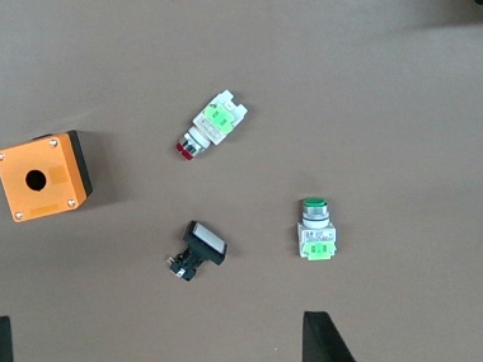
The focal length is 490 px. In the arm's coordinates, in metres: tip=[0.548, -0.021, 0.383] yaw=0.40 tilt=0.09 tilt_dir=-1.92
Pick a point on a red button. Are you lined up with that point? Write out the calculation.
Red button: pixel (210, 125)
Spot straight below the gripper: (203, 145)
Error right in the picture ~ 0.008 m
Error up in the picture ~ 0.022 m
Picture right, in the arm's axes = (cos(yaw), sin(yaw)) = (cos(0.40), sin(0.40)) = (0.921, 0.389)
Picture up, in the arm's axes = (-sin(yaw), cos(yaw)) = (-0.389, 0.921)
Move = error right * picture right + error up * picture up = 0.008 * (0.921, 0.389) + 0.022 * (-0.389, 0.921) = (-0.001, 0.023) m
Goal = tip + move = (0.548, -0.021) + (-0.001, 0.023) = (0.547, 0.002) m
Distance to move = sqrt((-0.001)**2 + 0.023**2) = 0.023 m
Lined up (within 0.02 m)? 0.023 >= 0.02, so no
